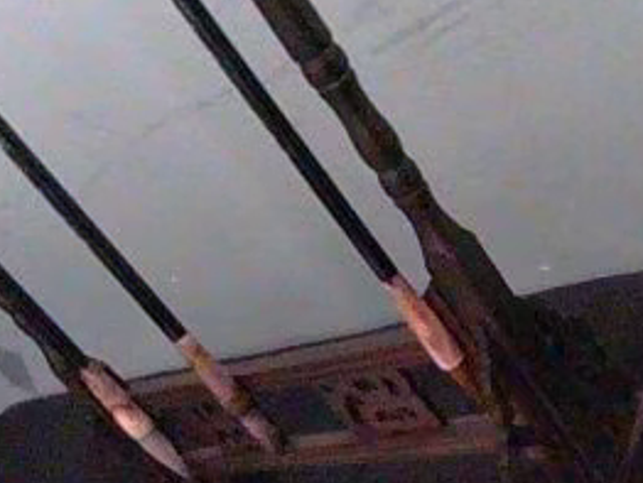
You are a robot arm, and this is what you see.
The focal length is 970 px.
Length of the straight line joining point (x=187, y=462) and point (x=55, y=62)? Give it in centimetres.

26.9

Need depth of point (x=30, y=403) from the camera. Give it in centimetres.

97.8

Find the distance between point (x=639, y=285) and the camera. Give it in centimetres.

46.7

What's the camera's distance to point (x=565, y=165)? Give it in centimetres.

46.3

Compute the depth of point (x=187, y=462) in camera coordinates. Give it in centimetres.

47.7

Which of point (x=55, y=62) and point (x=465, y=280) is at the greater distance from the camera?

point (x=55, y=62)

